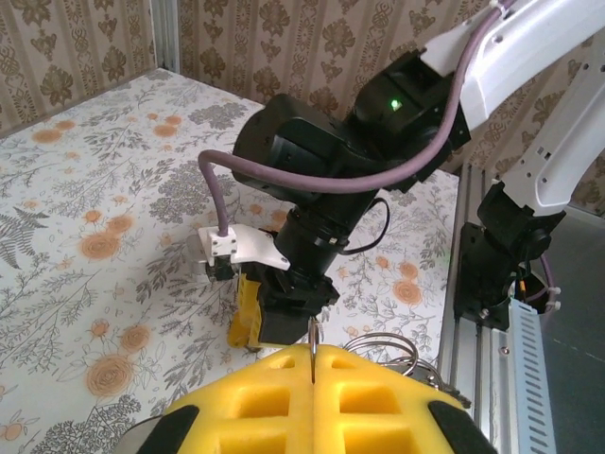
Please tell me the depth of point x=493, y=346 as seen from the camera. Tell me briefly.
0.459 m.
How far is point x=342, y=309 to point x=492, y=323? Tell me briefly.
roughly 0.199 m
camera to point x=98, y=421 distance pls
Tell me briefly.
Roughly 0.323 m from the viewpoint.
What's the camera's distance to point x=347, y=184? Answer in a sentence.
The camera is 0.214 m from point x=347, y=184.
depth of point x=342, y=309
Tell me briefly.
0.457 m or so.
